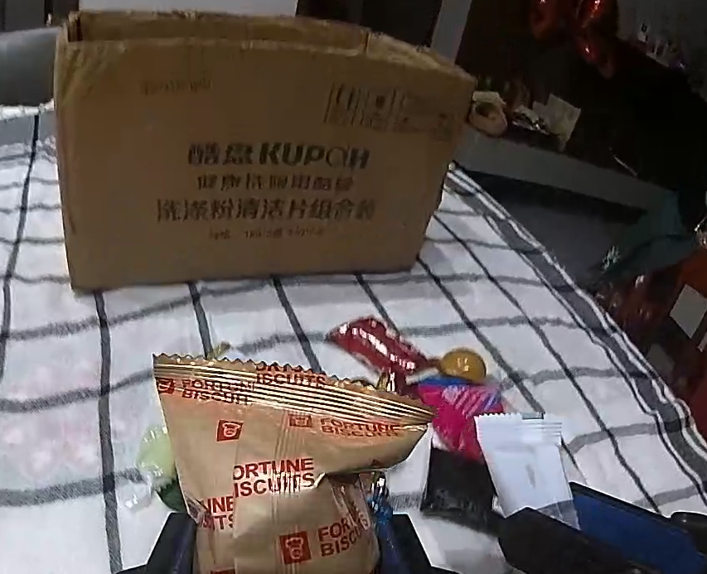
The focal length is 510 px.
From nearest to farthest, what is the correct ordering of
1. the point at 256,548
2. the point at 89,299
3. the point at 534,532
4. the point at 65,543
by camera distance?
the point at 256,548 < the point at 534,532 < the point at 65,543 < the point at 89,299

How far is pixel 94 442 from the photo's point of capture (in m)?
0.196

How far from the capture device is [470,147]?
2308 millimetres

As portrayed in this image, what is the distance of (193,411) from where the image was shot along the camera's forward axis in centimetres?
10.8

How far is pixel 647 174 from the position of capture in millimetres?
3008

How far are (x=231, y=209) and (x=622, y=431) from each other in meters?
0.278

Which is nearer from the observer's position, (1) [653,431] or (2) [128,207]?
(2) [128,207]

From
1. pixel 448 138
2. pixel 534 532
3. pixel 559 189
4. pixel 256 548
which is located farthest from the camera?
pixel 559 189

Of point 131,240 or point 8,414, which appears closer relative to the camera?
point 8,414

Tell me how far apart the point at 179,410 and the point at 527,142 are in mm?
2553

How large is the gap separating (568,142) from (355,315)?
2.698 meters

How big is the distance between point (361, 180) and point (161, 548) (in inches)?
9.70

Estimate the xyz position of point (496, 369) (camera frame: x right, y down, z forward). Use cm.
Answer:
(9.0, 4.9, 30.7)

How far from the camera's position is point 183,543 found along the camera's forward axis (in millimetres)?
89

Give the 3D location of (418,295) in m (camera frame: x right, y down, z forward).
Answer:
(0.045, 0.005, 0.351)

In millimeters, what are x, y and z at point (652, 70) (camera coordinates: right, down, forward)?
(1860, -1438, 2577)

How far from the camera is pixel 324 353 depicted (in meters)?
0.281

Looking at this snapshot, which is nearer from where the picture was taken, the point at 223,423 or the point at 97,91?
the point at 223,423

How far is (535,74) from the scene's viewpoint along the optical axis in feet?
8.190

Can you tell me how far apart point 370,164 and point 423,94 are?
0.053 metres

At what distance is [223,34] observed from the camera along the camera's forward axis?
33.9 cm

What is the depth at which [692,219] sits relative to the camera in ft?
10.626

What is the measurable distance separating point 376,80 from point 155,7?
1216mm
